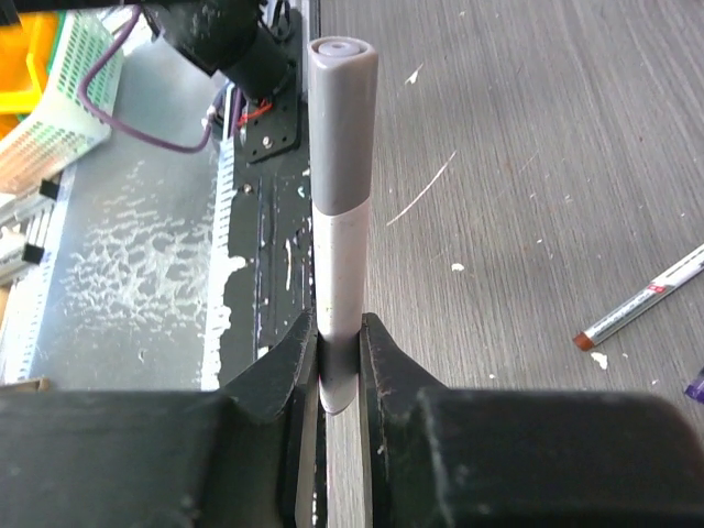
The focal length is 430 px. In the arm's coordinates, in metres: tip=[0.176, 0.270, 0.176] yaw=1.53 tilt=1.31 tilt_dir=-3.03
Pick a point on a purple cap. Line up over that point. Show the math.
Purple cap: at (695, 391)
Where the gripper would land: (462, 382)
Offset right in the image ≈ 0.121 m
Offset up in the image ≈ -0.014 m
Image right, in the arm's axes = (cos(yaw), sin(yaw)) = (cos(1.53), sin(1.53)) = (0.041, 0.999)
Image up, in the arm's axes = (-sin(yaw), cos(yaw)) = (-0.999, 0.041)
Move = offset right * image right + offset up * image up = 0.121 * (0.041, 0.999) + (-0.014) * (-0.999, 0.041) = (0.019, 0.120) m
Goal = tip + move = (0.176, 0.270) + (0.019, 0.120) = (0.195, 0.390) m
Distance to move = sqrt(0.019^2 + 0.120^2) = 0.121 m
Lined up to begin with (within 0.02 m)? 0.121 >= 0.02, so no
